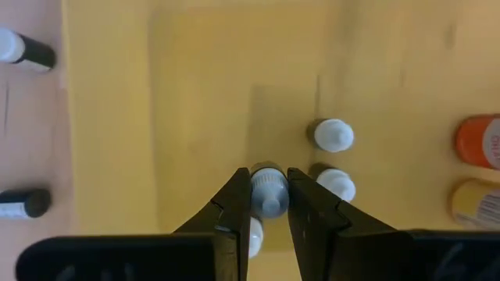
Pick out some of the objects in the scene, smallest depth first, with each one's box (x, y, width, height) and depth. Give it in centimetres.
- orange bottle: [455, 115, 45, 54], 14.8 cm
- yellow bottle: [450, 179, 50, 51], 14.9 cm

